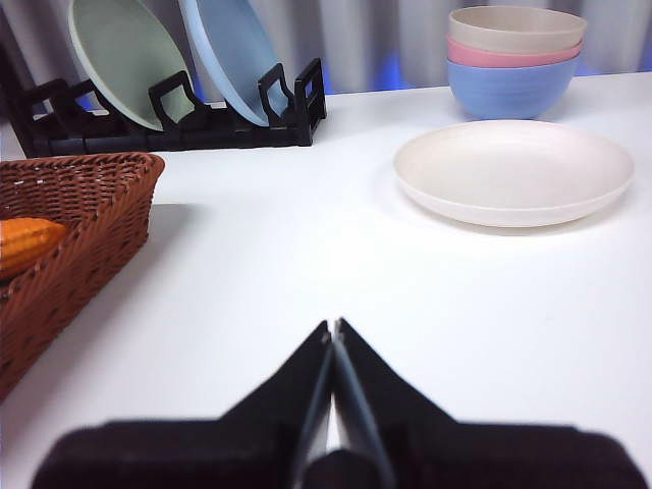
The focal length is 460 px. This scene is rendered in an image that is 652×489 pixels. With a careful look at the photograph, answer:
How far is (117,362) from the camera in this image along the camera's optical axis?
292mm

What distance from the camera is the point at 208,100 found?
829mm

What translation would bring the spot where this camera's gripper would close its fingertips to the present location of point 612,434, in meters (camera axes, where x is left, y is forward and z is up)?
(-0.133, 0.086, -0.065)

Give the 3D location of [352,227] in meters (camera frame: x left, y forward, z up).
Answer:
(-0.017, 0.405, 0.014)

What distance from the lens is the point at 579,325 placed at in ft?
0.92

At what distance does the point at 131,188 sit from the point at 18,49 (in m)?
0.72

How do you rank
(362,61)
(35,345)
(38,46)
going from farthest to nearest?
(38,46) > (362,61) > (35,345)

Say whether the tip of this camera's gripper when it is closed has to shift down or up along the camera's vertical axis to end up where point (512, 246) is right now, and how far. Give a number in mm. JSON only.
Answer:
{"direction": "up", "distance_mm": 24}

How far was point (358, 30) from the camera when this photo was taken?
73.9 centimetres

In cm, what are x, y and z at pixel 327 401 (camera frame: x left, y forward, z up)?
(0.2, 11.0, -3.8)

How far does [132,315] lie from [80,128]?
17.89 inches

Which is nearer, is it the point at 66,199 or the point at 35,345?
the point at 35,345

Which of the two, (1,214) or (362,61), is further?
(362,61)

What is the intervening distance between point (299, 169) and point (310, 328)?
0.884 feet

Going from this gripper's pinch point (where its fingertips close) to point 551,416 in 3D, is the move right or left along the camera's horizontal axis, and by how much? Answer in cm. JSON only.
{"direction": "right", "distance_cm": 10.9}

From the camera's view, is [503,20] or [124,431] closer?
[124,431]

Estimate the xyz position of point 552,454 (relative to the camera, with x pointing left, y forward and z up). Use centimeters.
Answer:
(-2.5, 5.4, -2.5)

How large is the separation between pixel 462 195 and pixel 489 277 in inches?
4.76

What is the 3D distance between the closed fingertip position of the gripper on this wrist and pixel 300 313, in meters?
0.18

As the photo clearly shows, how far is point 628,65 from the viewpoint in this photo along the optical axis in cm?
70.2

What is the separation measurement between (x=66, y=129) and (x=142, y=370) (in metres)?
0.50

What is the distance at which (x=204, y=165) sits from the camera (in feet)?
1.85

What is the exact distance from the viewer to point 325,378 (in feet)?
0.34

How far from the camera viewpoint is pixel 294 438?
0.07 m

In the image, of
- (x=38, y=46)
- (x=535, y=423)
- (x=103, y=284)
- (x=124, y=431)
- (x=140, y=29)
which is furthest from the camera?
(x=38, y=46)

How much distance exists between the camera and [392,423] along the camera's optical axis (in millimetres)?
73

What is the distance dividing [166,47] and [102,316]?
0.51 m
